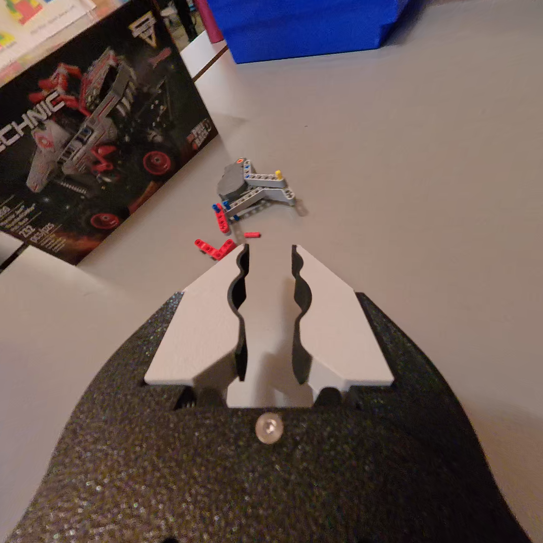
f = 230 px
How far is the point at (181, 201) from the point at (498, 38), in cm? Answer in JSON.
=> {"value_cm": 40.2}
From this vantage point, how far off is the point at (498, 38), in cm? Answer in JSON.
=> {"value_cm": 25.3}
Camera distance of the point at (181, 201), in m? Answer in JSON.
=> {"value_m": 0.281}
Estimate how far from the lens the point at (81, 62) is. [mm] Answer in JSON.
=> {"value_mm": 205}
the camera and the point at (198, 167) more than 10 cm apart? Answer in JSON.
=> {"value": true}
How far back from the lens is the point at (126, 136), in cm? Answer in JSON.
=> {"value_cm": 25.4}
